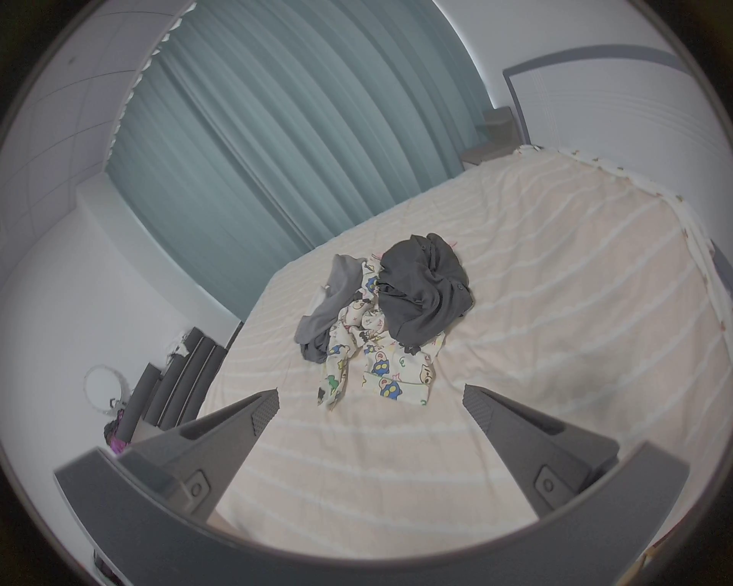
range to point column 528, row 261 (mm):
364
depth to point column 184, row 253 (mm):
1718
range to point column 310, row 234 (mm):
1553
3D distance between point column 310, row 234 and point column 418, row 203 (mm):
957
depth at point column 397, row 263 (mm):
413
